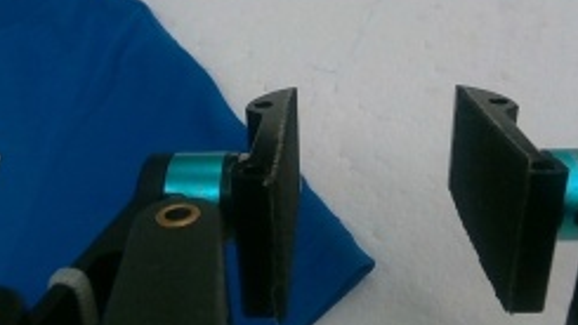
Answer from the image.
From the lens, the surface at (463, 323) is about 14 cm away.
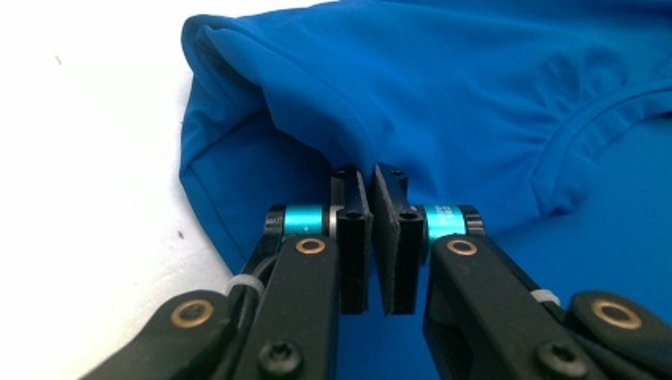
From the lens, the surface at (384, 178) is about 10 cm away.
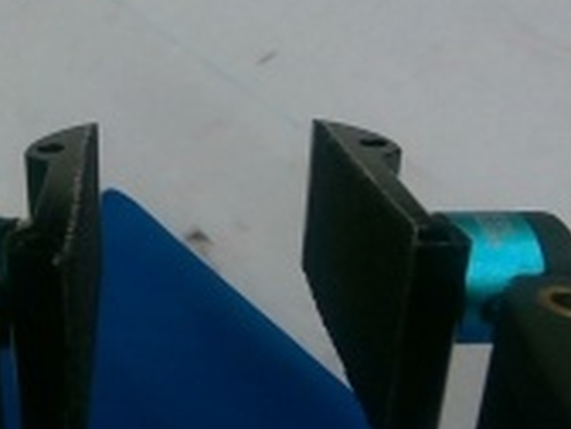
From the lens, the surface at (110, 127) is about 19 cm away.
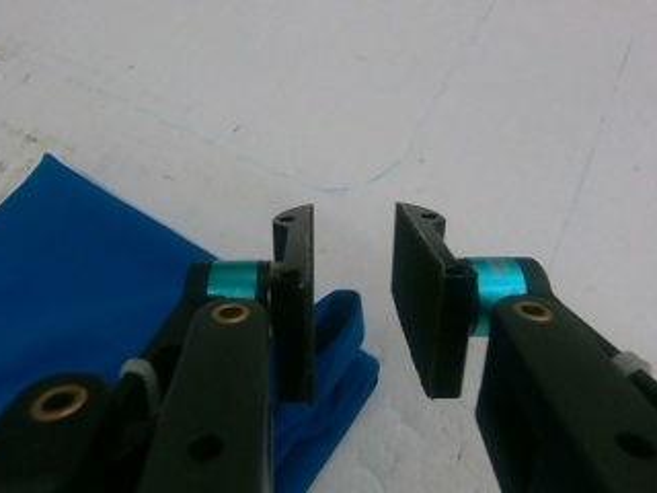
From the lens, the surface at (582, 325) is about 7 cm away.
